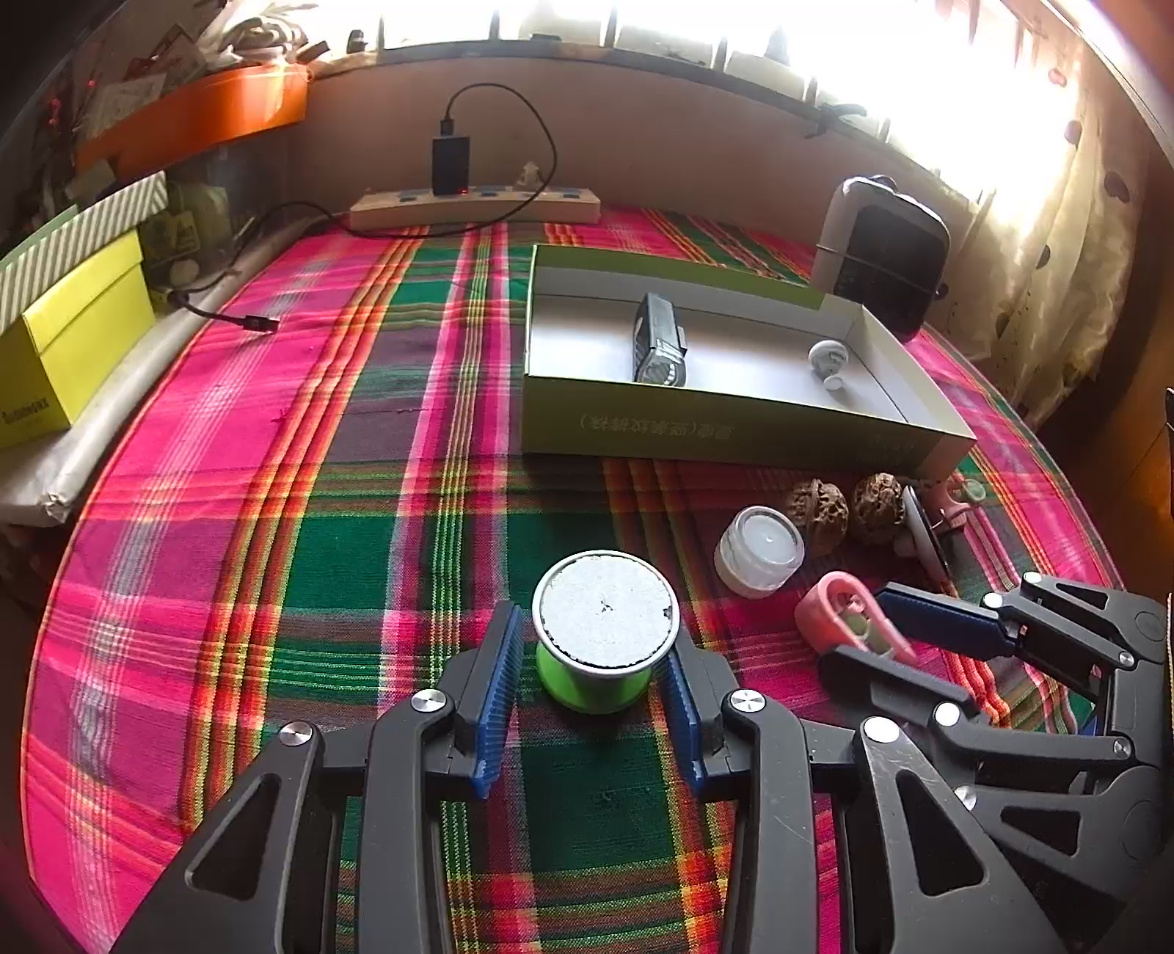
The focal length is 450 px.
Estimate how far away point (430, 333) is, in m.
0.22
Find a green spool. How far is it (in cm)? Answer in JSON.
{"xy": [604, 633], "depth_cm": 9.6}
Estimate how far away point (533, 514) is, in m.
0.15
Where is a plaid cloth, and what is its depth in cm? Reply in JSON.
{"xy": [279, 529], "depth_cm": 13.5}
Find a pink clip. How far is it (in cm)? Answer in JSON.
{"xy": [844, 613], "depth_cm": 12.7}
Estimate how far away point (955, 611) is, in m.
0.11
